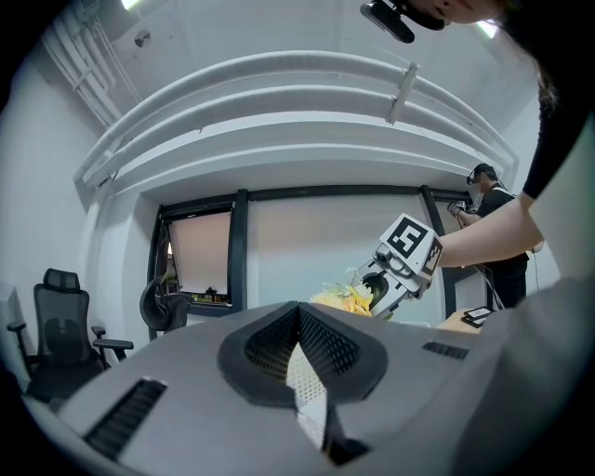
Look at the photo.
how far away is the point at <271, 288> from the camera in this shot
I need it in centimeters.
The depth is 93.8 cm.
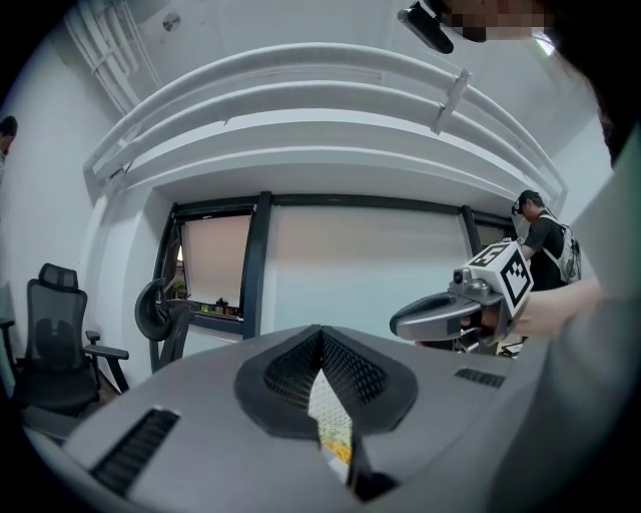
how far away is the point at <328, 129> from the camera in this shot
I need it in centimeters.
The depth is 75.8 cm.
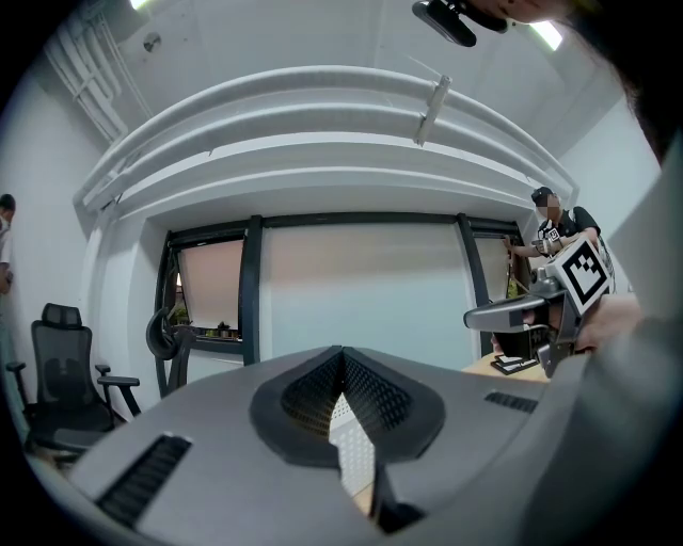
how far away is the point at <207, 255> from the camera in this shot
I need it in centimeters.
The depth is 113.2 cm.
